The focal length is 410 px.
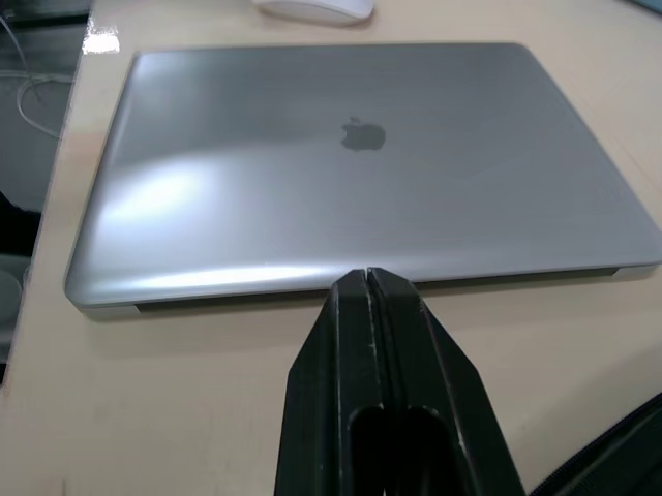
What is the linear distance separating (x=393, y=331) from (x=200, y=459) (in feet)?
0.38

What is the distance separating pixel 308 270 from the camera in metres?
0.19

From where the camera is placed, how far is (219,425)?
0.15m

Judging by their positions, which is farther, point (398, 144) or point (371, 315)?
point (398, 144)

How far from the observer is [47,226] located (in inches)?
7.76

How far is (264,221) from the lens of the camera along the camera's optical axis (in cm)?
20.4

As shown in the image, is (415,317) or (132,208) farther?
(132,208)

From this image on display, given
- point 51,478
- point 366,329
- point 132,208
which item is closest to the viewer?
point 366,329

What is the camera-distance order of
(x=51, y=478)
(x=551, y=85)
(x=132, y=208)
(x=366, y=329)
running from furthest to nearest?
(x=551, y=85)
(x=132, y=208)
(x=51, y=478)
(x=366, y=329)

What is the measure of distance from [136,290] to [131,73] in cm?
16.9

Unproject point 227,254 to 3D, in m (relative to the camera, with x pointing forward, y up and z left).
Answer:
(0.191, -0.005, 0.049)

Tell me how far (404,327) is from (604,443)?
0.15 meters

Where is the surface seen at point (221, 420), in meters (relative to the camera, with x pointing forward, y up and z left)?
(0.155, -0.067, 0.043)

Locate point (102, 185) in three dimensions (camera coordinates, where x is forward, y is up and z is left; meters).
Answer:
(0.212, 0.031, 0.121)

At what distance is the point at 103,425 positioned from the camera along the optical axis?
0.496 ft

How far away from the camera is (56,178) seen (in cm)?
21.5

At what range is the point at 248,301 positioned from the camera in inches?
7.27

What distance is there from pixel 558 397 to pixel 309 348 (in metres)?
0.15

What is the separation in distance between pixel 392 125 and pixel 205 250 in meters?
0.14

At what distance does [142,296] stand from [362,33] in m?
0.27

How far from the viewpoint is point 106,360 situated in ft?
0.54

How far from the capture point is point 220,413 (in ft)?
0.51

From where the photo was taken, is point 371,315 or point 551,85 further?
point 551,85
